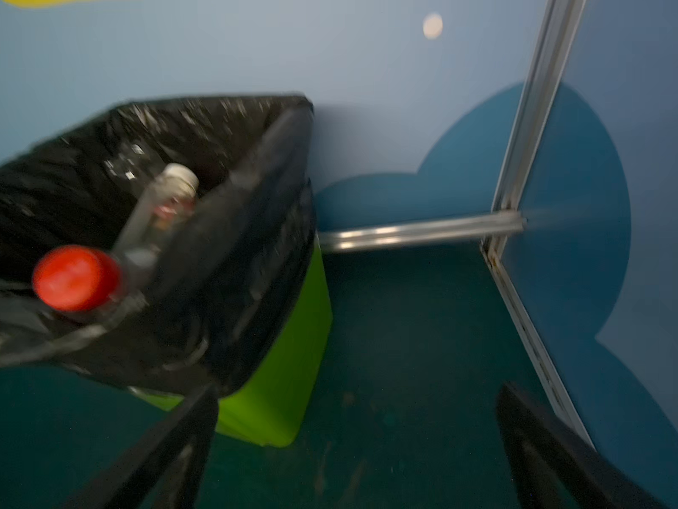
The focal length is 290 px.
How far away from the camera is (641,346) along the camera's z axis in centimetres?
32.5

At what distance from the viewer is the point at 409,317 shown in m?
0.557

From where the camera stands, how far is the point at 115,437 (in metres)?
0.502

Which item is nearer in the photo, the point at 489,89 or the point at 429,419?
the point at 489,89

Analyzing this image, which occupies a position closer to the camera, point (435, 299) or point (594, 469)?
point (594, 469)

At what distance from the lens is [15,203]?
299mm

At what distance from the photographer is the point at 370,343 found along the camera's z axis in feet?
1.758

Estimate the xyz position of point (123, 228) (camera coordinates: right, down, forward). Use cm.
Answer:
(-28.3, -3.3, 38.3)

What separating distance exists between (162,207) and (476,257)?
23.37 inches

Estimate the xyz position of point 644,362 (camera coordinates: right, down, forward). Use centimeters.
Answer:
(35.3, 11.6, 32.6)

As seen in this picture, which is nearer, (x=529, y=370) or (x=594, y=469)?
(x=594, y=469)

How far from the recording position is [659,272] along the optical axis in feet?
0.946

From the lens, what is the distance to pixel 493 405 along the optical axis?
0.441 meters

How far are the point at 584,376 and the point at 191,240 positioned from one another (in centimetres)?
54.9

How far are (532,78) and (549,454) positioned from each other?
18.77 inches

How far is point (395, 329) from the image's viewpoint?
0.546 m

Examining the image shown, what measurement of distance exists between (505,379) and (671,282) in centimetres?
25.1
